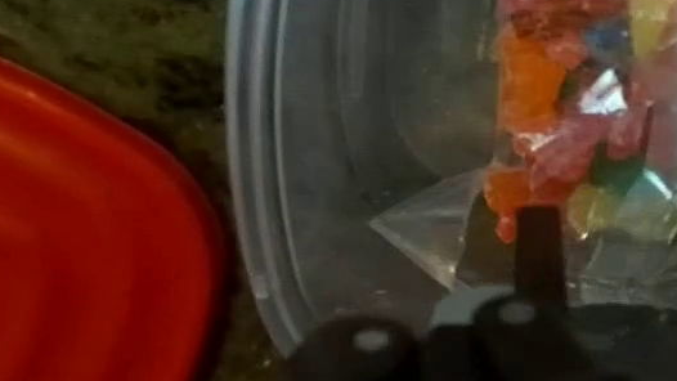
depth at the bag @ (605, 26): 21.6 centimetres.
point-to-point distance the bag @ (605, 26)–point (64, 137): 14.5 centimetres.
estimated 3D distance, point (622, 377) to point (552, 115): 13.4 centimetres.
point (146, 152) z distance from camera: 26.6 centimetres.
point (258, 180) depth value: 18.2 centimetres.
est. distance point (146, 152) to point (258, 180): 9.2 centimetres.
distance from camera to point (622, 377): 10.1 centimetres.
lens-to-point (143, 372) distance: 29.7 centimetres.
